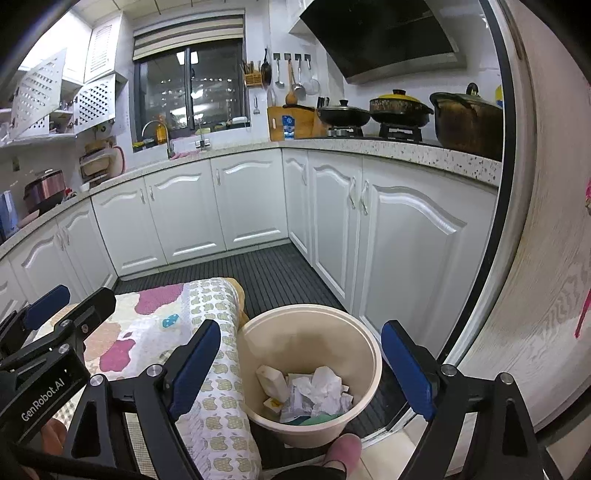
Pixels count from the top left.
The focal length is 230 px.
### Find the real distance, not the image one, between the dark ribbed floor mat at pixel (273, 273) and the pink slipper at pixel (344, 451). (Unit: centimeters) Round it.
Close to 105 centimeters.

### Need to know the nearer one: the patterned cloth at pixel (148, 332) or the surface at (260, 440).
Closer: the patterned cloth at pixel (148, 332)

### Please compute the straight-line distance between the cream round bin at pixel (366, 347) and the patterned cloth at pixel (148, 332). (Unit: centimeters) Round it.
Just about 39 centimeters.

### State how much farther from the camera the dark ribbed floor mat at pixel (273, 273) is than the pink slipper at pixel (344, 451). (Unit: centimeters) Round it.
by 90 centimeters

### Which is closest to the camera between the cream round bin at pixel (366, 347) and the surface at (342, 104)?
That would be the cream round bin at pixel (366, 347).

